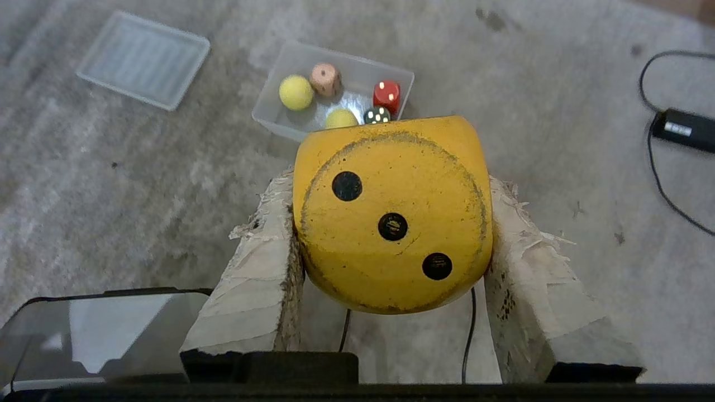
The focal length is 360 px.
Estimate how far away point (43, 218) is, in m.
0.73
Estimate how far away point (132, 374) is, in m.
0.40
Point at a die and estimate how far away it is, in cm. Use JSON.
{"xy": [386, 94], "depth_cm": 66.4}
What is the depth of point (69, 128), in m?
0.78
